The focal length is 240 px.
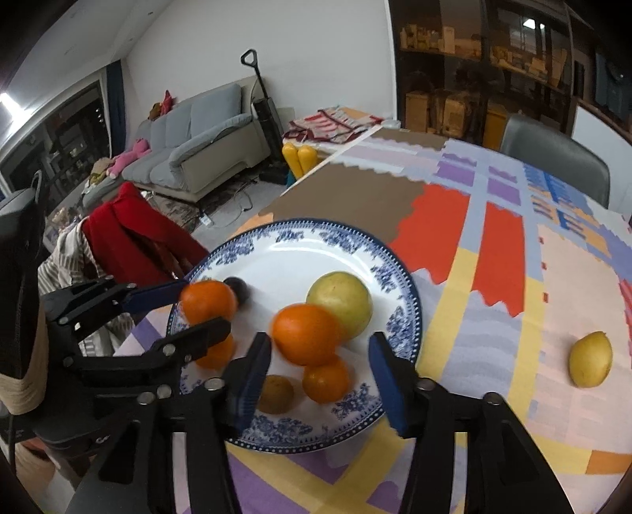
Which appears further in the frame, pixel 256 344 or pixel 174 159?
pixel 174 159

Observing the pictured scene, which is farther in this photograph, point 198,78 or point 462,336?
point 198,78

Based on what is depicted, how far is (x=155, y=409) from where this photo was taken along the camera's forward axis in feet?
0.198

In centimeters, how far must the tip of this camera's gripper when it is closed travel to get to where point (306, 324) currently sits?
1.3

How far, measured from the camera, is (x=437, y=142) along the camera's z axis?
426 mm

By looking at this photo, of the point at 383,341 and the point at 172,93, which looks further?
the point at 172,93

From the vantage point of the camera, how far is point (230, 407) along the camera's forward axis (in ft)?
0.225

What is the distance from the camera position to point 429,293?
0.196 m

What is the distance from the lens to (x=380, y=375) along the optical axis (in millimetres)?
96

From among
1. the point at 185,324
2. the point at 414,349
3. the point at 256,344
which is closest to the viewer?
the point at 256,344

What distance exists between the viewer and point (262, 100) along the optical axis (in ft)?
4.529

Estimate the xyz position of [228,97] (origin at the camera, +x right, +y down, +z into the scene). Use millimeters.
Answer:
(-756, -1442, 1523)

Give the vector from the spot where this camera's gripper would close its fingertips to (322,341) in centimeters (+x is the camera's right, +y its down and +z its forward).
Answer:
(0.0, 0.2, 0.6)

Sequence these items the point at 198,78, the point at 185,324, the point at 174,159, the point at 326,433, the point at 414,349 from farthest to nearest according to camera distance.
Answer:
1. the point at 198,78
2. the point at 174,159
3. the point at 185,324
4. the point at 414,349
5. the point at 326,433

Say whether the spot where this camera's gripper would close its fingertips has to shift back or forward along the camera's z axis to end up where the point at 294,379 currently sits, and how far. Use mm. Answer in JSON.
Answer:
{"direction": "forward", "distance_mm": 31}

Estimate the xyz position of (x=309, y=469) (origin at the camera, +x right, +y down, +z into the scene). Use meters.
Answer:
(-0.007, 0.128, 0.120)

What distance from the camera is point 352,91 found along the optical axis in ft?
4.054

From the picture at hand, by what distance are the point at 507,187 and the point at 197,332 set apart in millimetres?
452

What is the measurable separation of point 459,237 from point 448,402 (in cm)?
22.0

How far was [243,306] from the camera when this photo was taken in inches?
8.18

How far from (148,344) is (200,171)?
1639 mm

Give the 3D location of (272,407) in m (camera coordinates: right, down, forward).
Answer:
(-0.030, 0.085, 0.135)

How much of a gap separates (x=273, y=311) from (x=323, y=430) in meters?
0.106

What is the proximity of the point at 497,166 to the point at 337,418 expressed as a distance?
49.4cm

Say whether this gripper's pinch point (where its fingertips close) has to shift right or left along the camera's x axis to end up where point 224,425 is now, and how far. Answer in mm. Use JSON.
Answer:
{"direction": "left", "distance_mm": 32}

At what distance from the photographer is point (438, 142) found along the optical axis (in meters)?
0.422

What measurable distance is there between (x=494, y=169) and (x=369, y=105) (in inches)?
49.77
